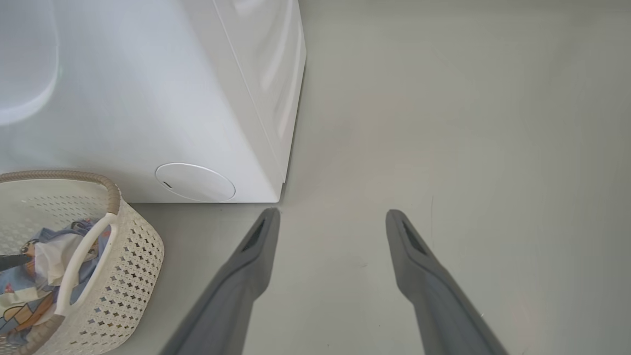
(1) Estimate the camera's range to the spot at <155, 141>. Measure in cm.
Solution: The camera is 31 cm from the spot at <155, 141>.
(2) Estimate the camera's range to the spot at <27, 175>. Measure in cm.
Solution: The camera is 37 cm from the spot at <27, 175>.
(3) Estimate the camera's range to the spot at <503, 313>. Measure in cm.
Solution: The camera is 31 cm from the spot at <503, 313>.
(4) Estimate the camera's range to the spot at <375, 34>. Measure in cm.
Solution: The camera is 68 cm from the spot at <375, 34>.
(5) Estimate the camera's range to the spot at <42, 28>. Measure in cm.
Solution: The camera is 21 cm from the spot at <42, 28>.
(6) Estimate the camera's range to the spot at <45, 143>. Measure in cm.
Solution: The camera is 32 cm from the spot at <45, 143>.
